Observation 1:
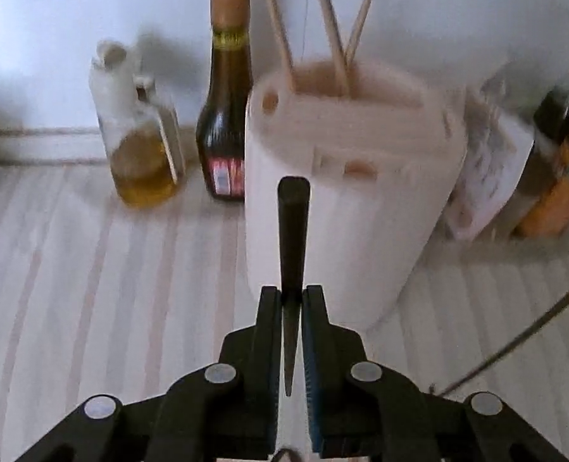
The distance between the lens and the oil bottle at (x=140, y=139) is 35.0 centimetres.
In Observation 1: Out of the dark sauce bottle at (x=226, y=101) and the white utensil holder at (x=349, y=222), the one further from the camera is the dark sauce bottle.
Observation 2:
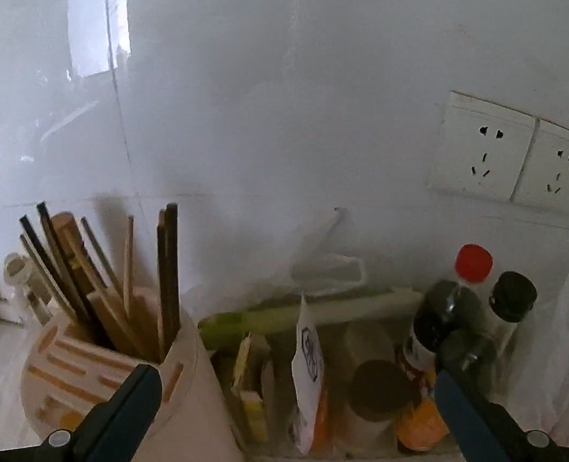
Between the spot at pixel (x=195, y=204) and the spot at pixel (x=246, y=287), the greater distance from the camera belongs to the spot at pixel (x=246, y=287).
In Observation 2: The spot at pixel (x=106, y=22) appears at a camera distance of 17.2 centimetres.
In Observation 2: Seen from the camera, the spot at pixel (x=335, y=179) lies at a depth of 23.1 centimetres.
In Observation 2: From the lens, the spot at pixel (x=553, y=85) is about 16.1 centimetres away.
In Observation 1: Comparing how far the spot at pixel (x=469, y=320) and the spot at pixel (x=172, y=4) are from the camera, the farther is the spot at pixel (x=469, y=320).
